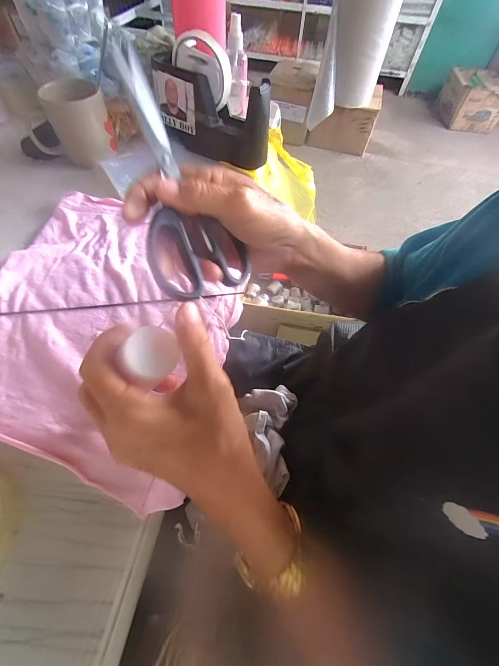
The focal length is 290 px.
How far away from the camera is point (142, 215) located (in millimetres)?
187

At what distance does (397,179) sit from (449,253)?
181.6 centimetres

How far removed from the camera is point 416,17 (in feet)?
5.738

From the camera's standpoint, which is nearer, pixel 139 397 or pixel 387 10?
pixel 139 397

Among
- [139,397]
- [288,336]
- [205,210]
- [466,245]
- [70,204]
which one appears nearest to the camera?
[139,397]

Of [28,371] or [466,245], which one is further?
[28,371]

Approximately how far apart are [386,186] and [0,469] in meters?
1.956

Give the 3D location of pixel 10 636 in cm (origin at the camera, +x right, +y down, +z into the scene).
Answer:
(-13.9, 17.5, 17.8)

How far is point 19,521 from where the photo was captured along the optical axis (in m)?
0.204

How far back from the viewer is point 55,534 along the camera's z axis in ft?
0.664

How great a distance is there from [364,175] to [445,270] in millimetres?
1776

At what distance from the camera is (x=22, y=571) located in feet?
0.632

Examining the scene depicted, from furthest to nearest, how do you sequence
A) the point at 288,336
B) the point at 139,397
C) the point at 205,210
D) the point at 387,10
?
the point at 387,10, the point at 288,336, the point at 205,210, the point at 139,397

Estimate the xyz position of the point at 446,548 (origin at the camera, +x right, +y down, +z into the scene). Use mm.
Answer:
(95, 103, 146)

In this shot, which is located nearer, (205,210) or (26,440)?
(205,210)

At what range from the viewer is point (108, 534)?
205 millimetres

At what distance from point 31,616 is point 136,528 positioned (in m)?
0.067

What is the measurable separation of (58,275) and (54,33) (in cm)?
38.8

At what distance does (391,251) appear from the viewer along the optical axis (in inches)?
12.60

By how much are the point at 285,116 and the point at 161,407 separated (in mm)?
2053

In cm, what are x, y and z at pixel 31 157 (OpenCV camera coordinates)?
(-33.5, -27.1, 43.2)

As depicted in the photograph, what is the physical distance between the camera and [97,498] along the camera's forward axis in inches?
8.46

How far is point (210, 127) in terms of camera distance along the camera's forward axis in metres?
0.409
